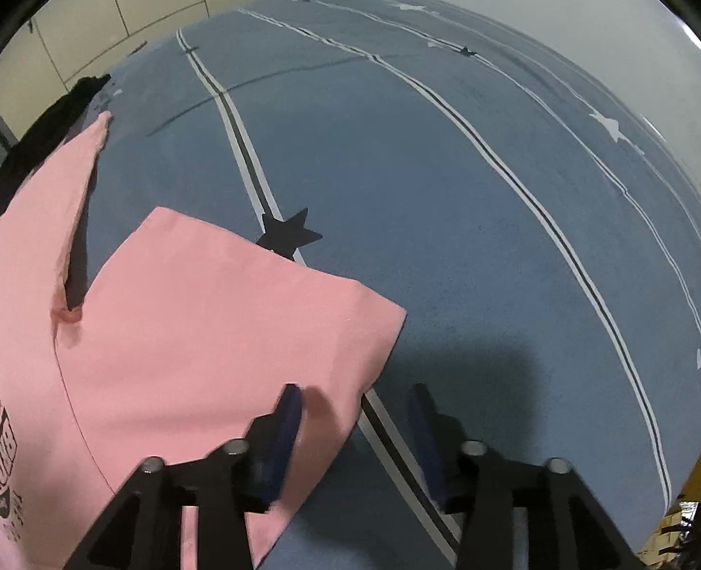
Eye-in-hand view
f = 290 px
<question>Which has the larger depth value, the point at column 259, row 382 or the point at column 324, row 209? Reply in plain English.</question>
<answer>Looks like the point at column 324, row 209.</answer>
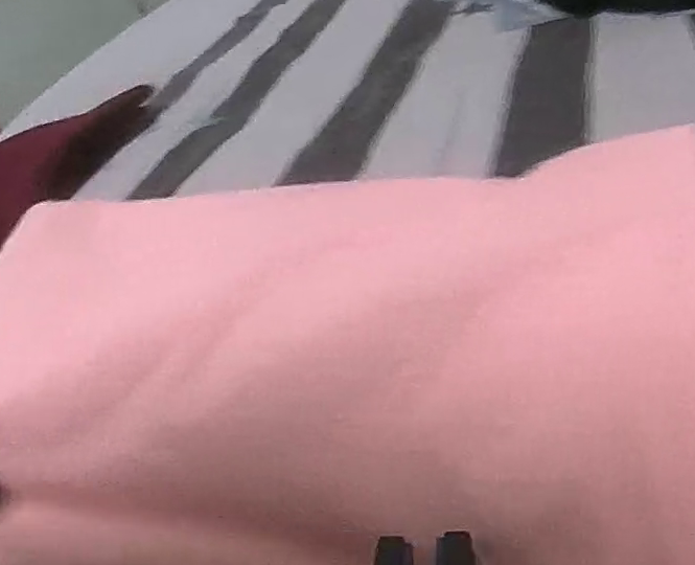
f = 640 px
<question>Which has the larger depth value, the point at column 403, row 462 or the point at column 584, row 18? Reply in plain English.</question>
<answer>Looks like the point at column 584, row 18.</answer>
